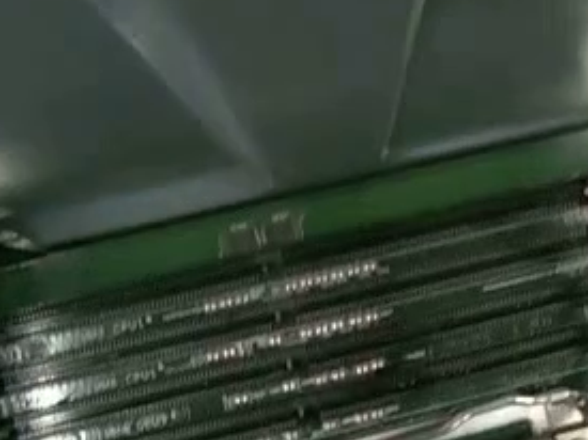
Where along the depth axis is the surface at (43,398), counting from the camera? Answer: 17.8 cm.
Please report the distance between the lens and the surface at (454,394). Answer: 17.4 cm.
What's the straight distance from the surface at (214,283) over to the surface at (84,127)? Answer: 7.8 cm.
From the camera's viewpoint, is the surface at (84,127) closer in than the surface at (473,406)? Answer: Yes.
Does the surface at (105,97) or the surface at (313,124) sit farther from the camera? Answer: The surface at (313,124).
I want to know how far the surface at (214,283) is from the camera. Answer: 17.9 cm.
